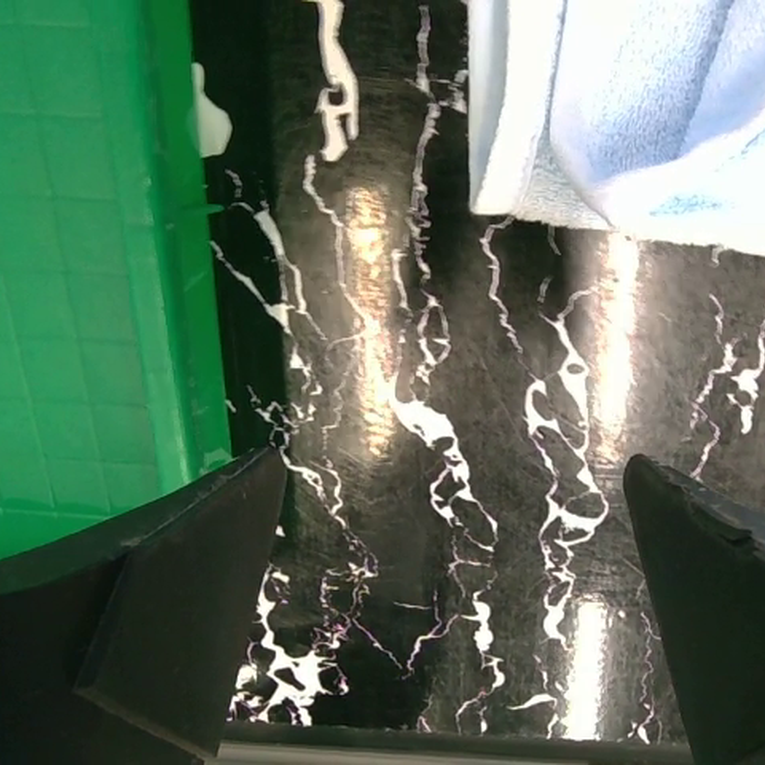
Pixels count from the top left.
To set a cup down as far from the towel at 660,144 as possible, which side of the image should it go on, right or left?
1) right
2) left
2)
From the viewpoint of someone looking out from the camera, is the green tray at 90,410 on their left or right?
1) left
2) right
1)
